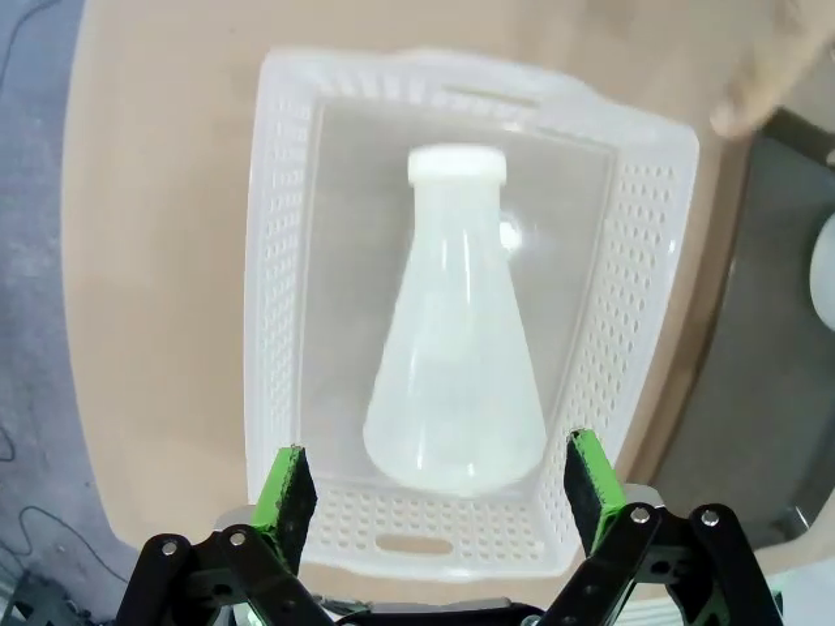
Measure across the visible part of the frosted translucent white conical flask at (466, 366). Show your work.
Actual span ≈ 17.4 cm
Edges: (445, 492), (502, 152)
Span in the image = √((502 − 445)² + (492 − 152)²) = 345 px
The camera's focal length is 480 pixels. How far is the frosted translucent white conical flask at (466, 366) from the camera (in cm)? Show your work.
Depth = focal length × actual span ÷ span in the image = 480 × 17.4 ÷ 345 = 24.2 cm
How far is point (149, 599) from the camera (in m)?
0.08
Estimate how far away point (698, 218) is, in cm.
27.9
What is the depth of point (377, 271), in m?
0.29
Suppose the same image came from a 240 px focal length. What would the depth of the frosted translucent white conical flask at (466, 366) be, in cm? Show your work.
Depth = focal length × actual span ÷ span in the image = 240 × 17.4 ÷ 345 = 12.1 cm
